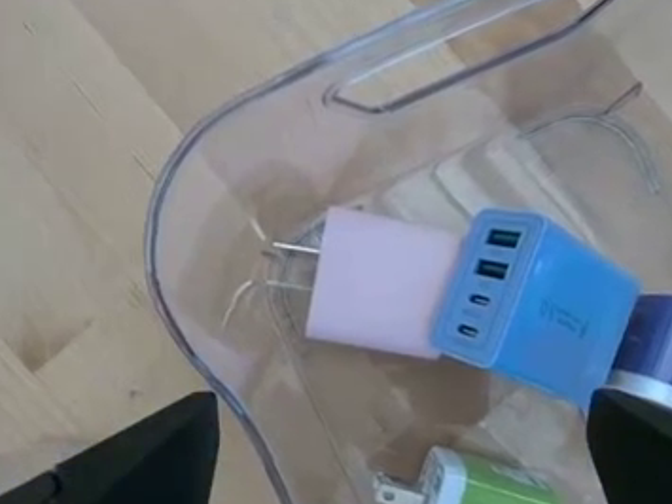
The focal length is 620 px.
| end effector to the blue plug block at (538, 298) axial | 3 in |
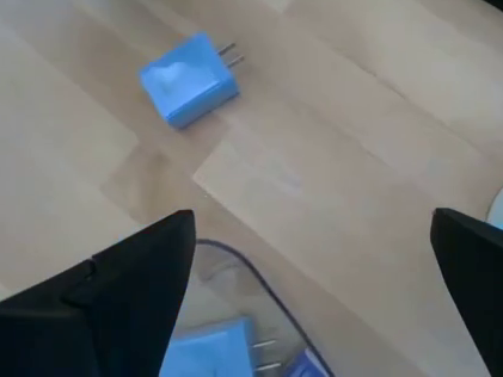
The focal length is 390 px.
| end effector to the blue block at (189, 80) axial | 7 in |
